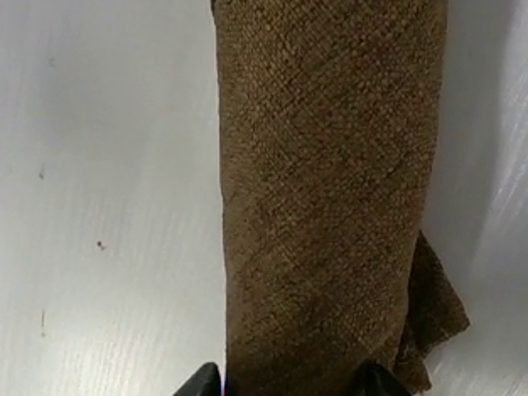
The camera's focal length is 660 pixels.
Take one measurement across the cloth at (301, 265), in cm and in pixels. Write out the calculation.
Physical size: about 4.8 cm
Edges: (226, 264), (440, 268)
Size in pixels = sqrt((440 - 226)^2 + (268 - 264)^2) = 214 px
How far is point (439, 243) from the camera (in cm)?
14.9
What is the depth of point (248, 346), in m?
0.14
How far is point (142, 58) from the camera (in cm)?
17.2
